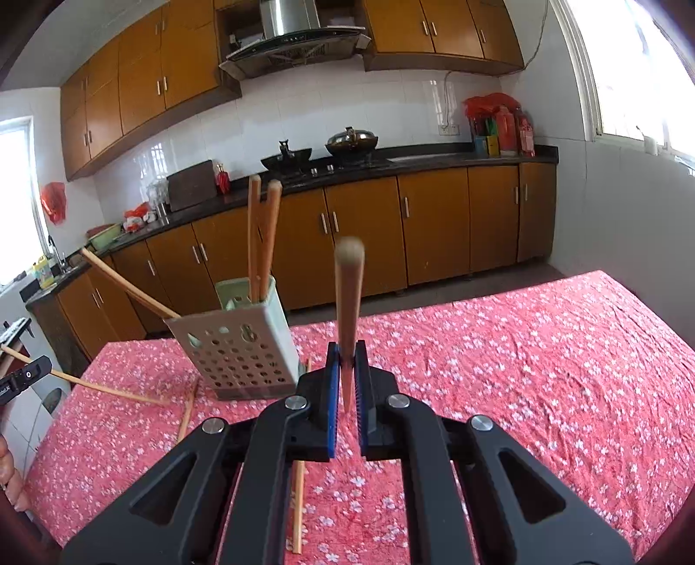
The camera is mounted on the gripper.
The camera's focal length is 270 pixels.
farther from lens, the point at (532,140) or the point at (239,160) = The point at (239,160).
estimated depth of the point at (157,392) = 0.33 meters.
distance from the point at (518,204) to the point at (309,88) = 1.59 meters.
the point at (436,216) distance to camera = 1.41 meters.
